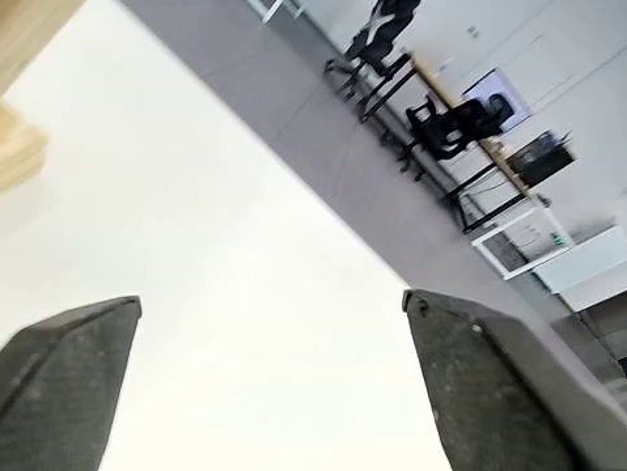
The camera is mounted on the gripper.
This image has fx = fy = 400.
Kindly provide the distance between the spot at (1,72) and the spot at (50,385).
[1] 8 cm
[2] 4 cm
[3] 15 cm
=> 3
Kindly provide the distance between the spot at (524,352) and the spot at (22,212).
[1] 34 cm
[2] 21 cm
=> 2
Kindly provide the distance between the spot at (115,382) and the spot at (38,365).
[1] 10 cm
[2] 3 cm
[3] 5 cm
=> 2
Compare the depth of the spot at (115,382) and the spot at (22,212). Which is farther?
[1] the spot at (22,212)
[2] the spot at (115,382)
=> 1
Guess how far the spot at (50,385) is from the lens.
[1] 6 cm
[2] 3 cm
=> 1
whether the spot at (38,365) is farther from the viewer than the spot at (1,72)
[1] No
[2] Yes
=> 1
